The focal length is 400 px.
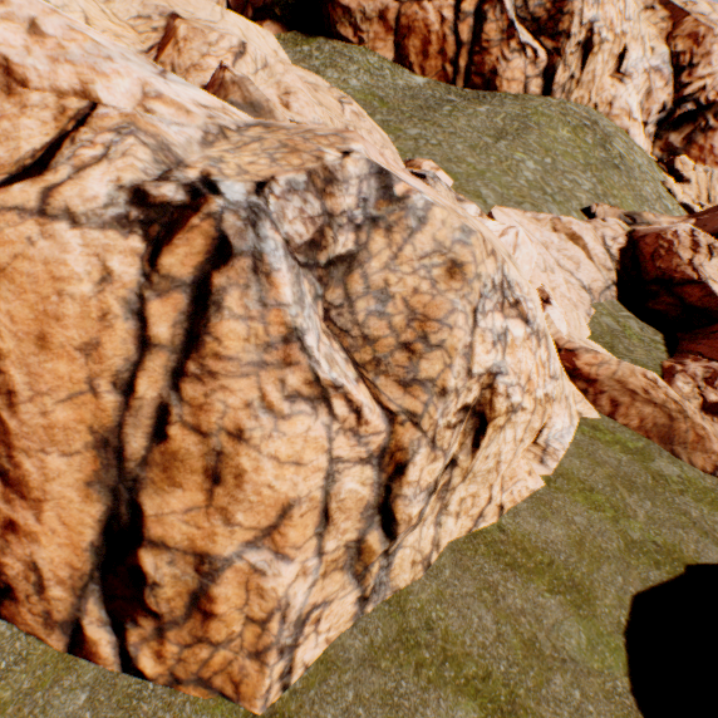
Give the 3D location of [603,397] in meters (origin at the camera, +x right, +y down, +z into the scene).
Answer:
(8.77, 1.37, 14.19)

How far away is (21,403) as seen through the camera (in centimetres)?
633

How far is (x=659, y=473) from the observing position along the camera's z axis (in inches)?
481

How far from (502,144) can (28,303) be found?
32.1 metres

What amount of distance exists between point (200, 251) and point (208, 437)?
110 inches

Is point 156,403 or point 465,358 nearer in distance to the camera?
point 156,403

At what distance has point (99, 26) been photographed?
17859mm

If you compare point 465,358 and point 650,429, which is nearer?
point 465,358

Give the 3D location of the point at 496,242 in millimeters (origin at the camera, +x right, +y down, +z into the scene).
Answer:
(3323, -2811, 9584)

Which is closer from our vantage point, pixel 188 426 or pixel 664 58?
pixel 188 426

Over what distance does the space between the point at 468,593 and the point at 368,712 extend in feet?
9.82

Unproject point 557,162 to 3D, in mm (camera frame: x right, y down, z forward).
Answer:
(15299, -15118, 30299)

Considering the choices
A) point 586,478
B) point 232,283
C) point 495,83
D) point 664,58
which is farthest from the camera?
point 664,58

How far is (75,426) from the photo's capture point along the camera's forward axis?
6.32 metres

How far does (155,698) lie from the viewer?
6.71 m

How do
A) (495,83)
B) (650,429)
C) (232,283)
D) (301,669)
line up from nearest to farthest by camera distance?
(232,283), (301,669), (650,429), (495,83)

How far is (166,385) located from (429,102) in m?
37.2

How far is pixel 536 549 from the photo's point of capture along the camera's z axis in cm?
961

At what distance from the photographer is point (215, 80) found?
1622 cm

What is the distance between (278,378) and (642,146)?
61692 millimetres

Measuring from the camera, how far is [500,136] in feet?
101

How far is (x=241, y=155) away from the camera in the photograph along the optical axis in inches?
287

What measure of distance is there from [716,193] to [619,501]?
2085 inches
